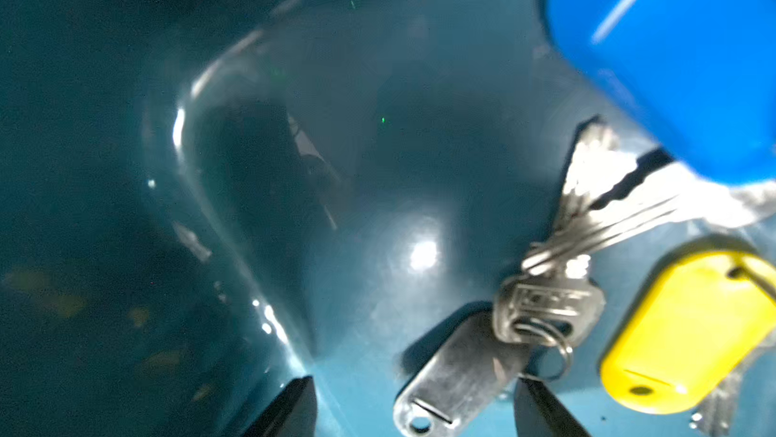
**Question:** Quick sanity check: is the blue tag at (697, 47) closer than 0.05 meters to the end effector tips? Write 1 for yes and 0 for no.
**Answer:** 0

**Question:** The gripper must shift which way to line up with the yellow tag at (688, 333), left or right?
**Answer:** Right.

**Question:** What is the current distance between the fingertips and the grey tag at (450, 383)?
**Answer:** 0.008 meters.

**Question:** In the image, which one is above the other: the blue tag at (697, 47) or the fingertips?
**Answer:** The blue tag at (697, 47).

